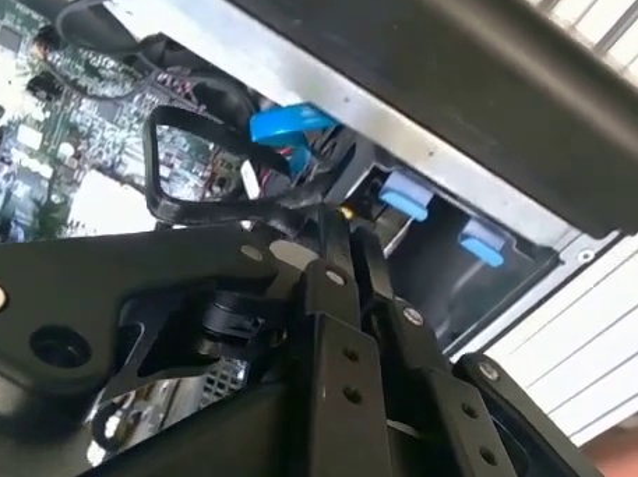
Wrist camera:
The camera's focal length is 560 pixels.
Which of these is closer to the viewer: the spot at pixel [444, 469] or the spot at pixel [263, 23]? the spot at pixel [444, 469]
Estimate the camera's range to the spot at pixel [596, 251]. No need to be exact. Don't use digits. seventeen centimetres
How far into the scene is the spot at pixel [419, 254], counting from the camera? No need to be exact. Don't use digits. twenty-seven centimetres
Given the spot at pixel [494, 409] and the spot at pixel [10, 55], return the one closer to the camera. the spot at pixel [494, 409]
